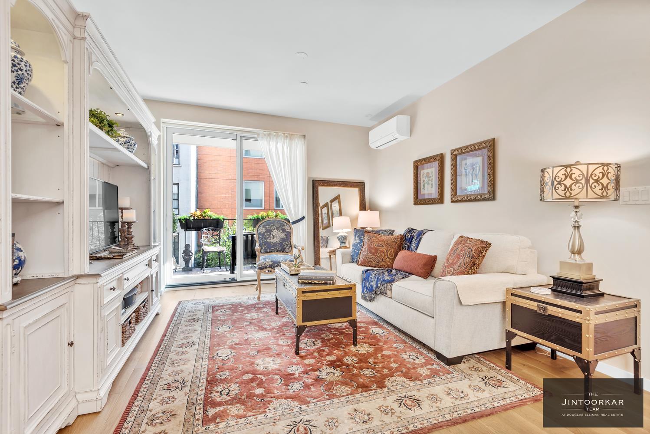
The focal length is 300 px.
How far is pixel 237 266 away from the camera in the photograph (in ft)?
15.8

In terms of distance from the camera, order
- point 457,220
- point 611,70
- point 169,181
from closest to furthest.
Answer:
point 611,70 < point 457,220 < point 169,181

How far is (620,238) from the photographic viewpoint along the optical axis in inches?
80.4

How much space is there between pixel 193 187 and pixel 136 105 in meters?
1.90

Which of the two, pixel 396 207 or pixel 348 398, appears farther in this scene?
pixel 396 207

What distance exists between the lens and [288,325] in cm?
296

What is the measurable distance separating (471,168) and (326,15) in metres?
2.11

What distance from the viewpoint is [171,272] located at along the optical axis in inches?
180

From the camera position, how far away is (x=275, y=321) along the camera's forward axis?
121 inches

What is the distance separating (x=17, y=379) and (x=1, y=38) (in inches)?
52.3

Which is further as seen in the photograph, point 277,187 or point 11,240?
point 277,187

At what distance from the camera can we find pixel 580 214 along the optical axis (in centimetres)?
209

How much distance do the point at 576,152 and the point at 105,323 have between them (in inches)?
137

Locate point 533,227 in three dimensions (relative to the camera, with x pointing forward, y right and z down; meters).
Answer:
(2.63, 1.82, 0.09)

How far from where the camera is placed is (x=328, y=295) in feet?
7.77

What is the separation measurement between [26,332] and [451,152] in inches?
149

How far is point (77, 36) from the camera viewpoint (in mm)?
1698

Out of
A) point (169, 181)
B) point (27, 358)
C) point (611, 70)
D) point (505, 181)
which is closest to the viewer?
point (27, 358)

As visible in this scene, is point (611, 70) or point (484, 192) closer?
point (611, 70)

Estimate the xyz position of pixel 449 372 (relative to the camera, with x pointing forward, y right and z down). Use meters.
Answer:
(2.06, 0.85, 1.07)

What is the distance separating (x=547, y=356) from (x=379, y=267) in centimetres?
163

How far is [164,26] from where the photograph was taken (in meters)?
2.56

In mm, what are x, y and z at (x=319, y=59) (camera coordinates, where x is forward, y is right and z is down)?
(3104, -60, -1623)
